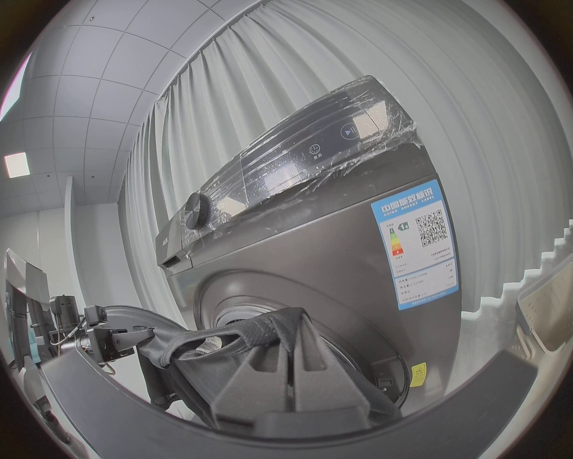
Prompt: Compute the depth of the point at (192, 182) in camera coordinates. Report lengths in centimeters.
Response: 105.8 cm.

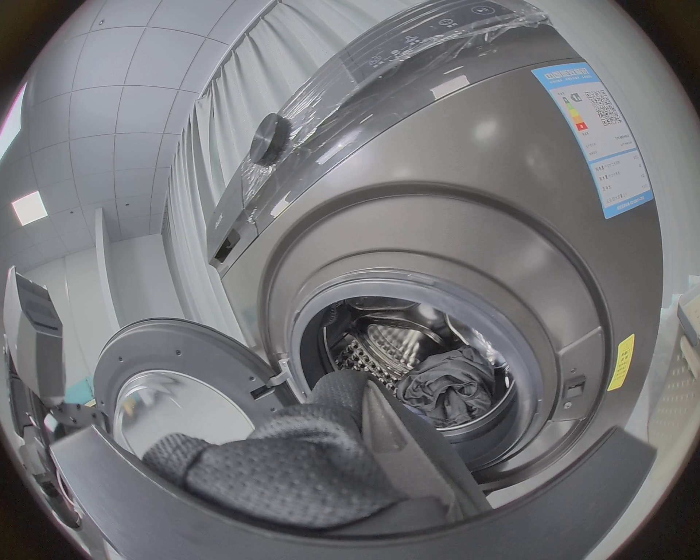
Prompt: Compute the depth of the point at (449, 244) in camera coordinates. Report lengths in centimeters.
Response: 13.1 cm.

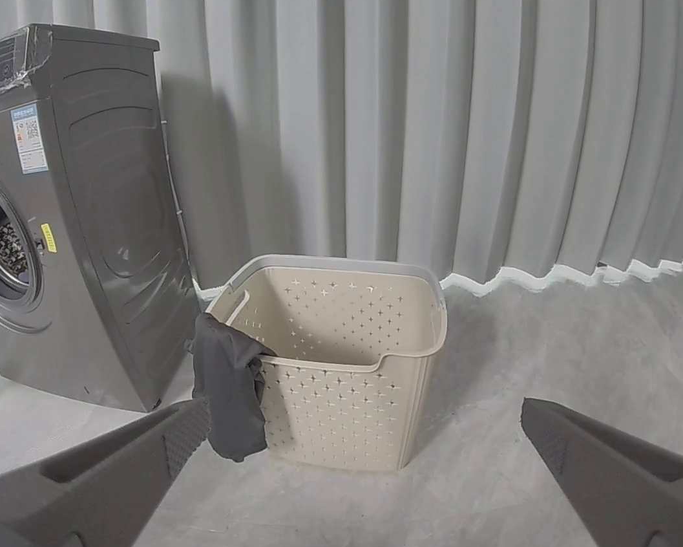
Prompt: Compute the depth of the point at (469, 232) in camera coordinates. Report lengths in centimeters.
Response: 113.7 cm.

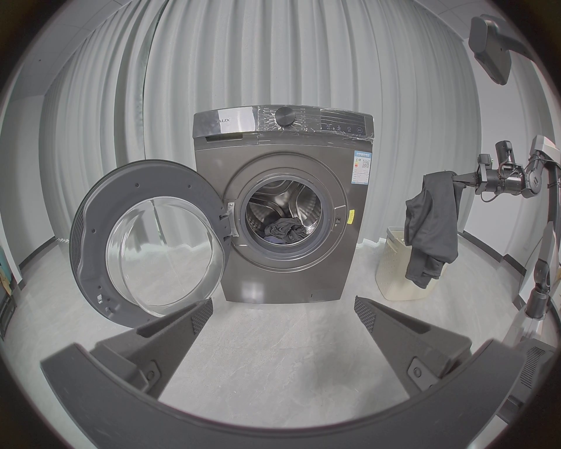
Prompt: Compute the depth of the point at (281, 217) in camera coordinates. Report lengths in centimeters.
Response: 84.0 cm.

